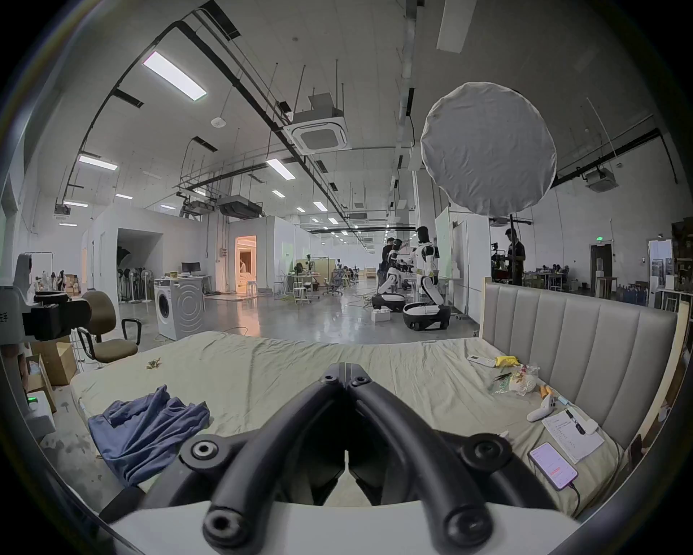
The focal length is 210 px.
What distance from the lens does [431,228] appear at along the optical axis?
19.393 ft

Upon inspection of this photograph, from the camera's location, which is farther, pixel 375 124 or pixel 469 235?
pixel 375 124

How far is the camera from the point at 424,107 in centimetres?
387.6

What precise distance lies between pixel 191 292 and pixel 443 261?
14.792ft

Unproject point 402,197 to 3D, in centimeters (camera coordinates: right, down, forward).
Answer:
(221.0, -318.3, 759.6)

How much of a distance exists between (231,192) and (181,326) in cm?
710.7

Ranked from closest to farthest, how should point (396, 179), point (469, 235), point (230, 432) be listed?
point (230, 432) → point (469, 235) → point (396, 179)

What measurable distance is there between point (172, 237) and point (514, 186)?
8822 mm

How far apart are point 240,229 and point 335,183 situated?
15.080ft

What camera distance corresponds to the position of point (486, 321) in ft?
3.401

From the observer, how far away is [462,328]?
275.0 centimetres

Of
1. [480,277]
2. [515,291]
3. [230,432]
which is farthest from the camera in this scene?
[480,277]

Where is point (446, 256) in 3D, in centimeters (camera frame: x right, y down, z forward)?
(202.0, -42.6, 384.0)

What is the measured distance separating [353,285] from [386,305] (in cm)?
347.3

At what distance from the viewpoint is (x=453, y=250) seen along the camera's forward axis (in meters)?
4.028

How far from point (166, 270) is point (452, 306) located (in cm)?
893.4

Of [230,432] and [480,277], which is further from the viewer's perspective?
[480,277]

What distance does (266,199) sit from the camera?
805.4cm

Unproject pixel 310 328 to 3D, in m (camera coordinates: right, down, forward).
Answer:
(-0.610, 0.861, 3.343)

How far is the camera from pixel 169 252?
551.8 cm

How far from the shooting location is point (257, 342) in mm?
1189

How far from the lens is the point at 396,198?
7792 millimetres

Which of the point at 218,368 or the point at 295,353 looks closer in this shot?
the point at 218,368
